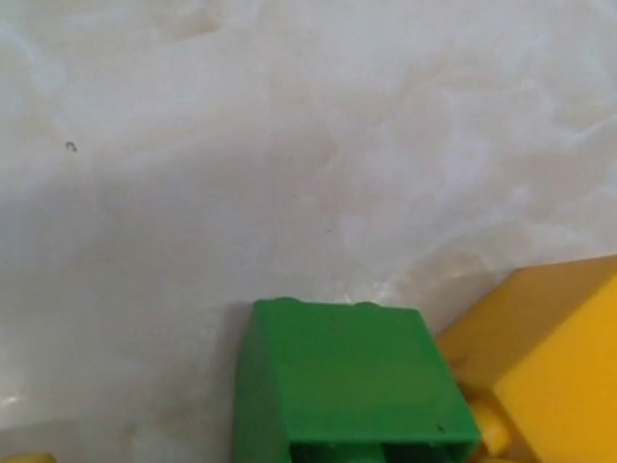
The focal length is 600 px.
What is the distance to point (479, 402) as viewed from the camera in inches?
3.81

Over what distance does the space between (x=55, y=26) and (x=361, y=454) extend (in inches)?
3.67

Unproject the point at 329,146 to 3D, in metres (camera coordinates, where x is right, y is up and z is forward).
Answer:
(0.004, 0.017, 0.125)

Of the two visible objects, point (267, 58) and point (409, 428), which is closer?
point (409, 428)

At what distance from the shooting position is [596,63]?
5.99 inches

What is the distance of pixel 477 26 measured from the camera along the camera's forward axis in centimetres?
14.2

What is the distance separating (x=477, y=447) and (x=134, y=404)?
0.058 m

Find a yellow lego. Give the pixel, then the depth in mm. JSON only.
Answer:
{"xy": [588, 363], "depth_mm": 99}

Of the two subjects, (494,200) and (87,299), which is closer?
(87,299)

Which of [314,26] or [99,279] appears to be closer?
[99,279]

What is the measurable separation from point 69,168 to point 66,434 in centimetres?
4.8

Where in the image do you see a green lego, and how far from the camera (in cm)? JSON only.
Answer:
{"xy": [348, 408], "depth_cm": 8.9}

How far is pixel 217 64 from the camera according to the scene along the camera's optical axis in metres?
0.120

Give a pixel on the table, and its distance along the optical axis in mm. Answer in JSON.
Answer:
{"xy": [87, 127], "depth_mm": 109}

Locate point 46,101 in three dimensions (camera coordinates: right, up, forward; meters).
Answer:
(-0.048, 0.024, 0.107)

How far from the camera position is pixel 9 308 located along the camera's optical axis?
100mm

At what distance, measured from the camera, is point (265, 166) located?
12.0 cm

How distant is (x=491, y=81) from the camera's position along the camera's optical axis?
0.141 m

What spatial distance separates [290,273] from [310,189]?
0.018m

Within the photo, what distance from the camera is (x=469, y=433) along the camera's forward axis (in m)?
0.090
